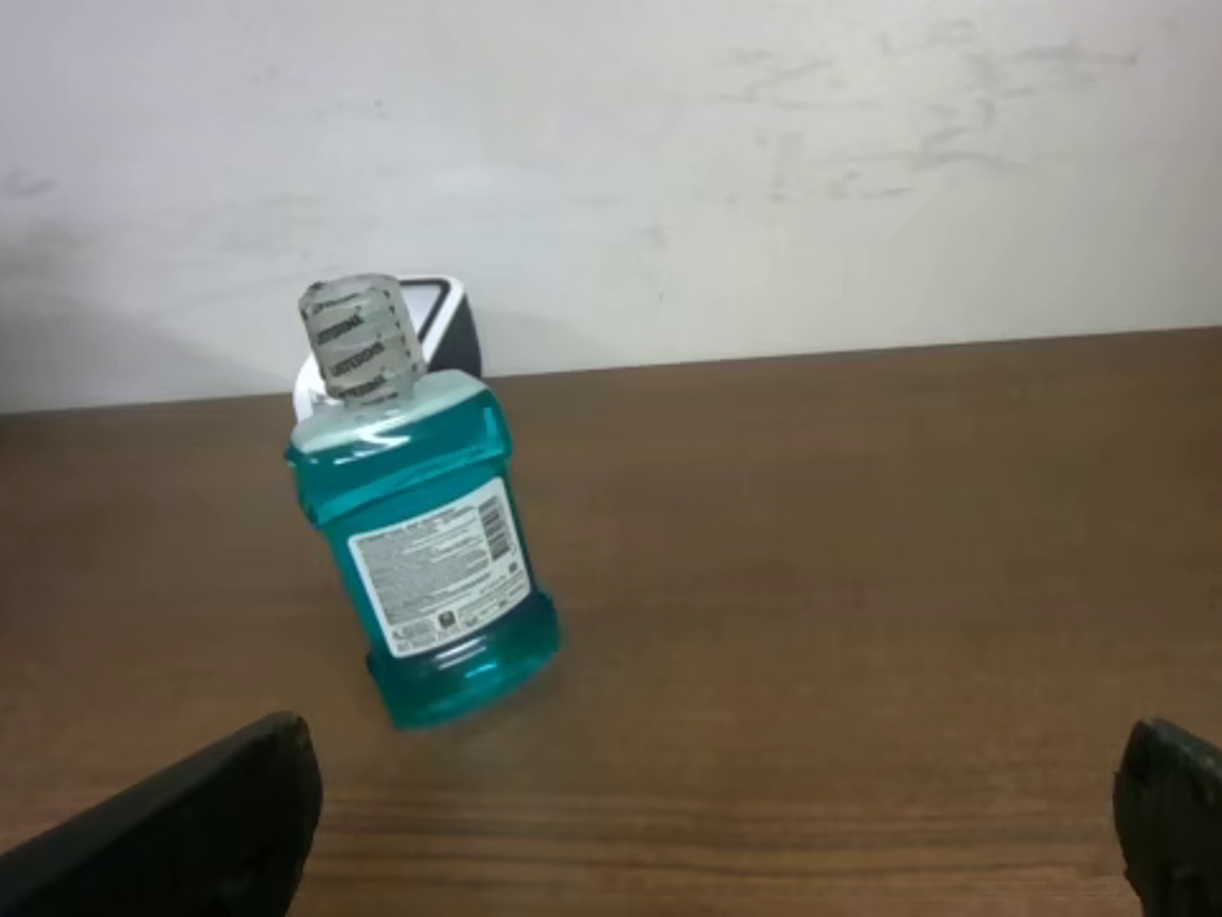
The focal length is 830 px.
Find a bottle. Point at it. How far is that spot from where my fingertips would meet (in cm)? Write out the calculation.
Where the fingertips would meet: pixel (711, 759), depth: about 9.5 cm
Bottle: pixel (400, 454), depth: about 27.9 cm
Forward = object depth - fingertip depth = 27.9 - 9.5 = 18.4 cm
Right of the fingertips: about -10.6 cm
Down from the fingertips: about -3.5 cm
Straight-line distance = sqrt(forward^2 + right^2 + down^2) = sqrt(18.4^2 + (-10.6)^2 + (-3.5)^2) = 21.5 cm
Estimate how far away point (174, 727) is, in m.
0.350
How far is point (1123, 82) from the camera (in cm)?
52.3
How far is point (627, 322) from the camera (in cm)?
62.3
